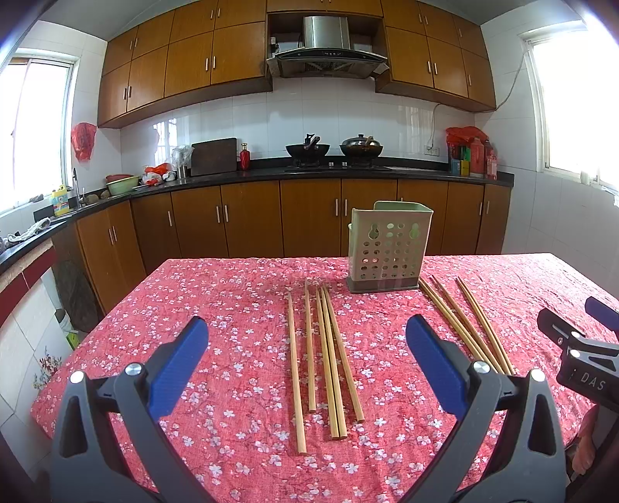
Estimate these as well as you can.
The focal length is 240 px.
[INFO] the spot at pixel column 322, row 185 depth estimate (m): 1.41
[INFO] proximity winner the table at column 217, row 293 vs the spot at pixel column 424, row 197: table at column 217, row 293
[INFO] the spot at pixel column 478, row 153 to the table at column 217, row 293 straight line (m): 2.13
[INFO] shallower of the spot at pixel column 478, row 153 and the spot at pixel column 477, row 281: spot at pixel column 477, row 281
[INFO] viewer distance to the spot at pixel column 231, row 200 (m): 1.41
